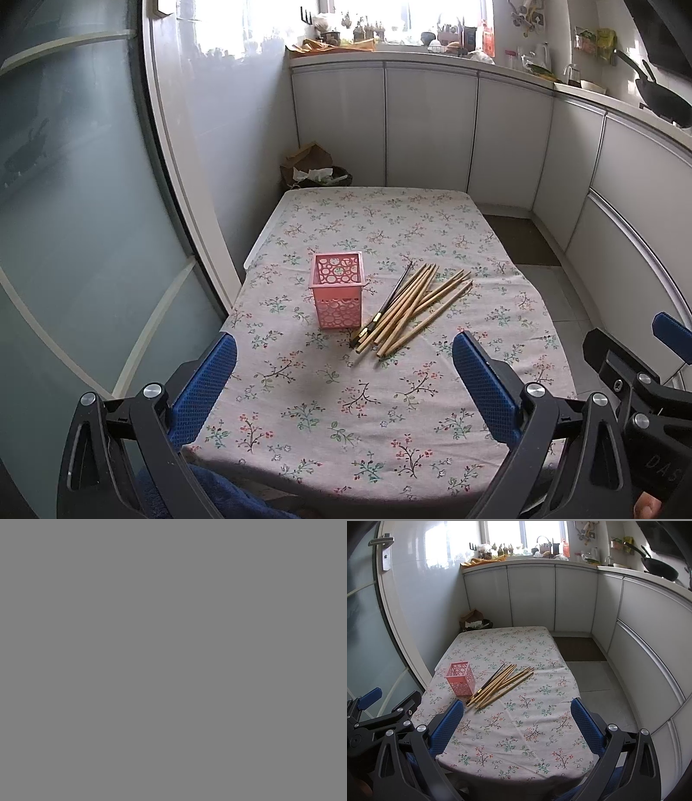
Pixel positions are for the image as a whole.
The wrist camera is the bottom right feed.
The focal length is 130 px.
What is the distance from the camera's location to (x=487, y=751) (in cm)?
28.8

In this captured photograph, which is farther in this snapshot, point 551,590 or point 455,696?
point 551,590

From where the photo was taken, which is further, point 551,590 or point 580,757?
point 551,590

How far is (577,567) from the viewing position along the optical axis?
81.8cm

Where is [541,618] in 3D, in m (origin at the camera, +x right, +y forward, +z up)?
(0.221, 1.169, 0.418)

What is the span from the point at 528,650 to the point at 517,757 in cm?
46.6

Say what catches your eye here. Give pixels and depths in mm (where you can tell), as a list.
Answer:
- floral-clothed table (519,728): 340 mm
- black wok (660,569)
- pink perforated holder (460,678): 390 mm

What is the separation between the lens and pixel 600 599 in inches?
35.46

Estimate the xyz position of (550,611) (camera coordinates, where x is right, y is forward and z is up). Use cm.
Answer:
(29.6, 111.4, 47.8)

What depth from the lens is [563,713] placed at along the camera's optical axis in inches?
14.15

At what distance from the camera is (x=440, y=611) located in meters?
0.726

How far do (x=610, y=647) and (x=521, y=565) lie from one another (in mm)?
968

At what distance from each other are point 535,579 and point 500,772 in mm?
1209

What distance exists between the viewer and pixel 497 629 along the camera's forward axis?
82.3cm

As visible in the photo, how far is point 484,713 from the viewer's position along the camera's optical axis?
0.386 meters

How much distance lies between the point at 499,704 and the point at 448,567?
1008 millimetres

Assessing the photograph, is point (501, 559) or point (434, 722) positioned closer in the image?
point (434, 722)

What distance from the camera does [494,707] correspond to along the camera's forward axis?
402 millimetres
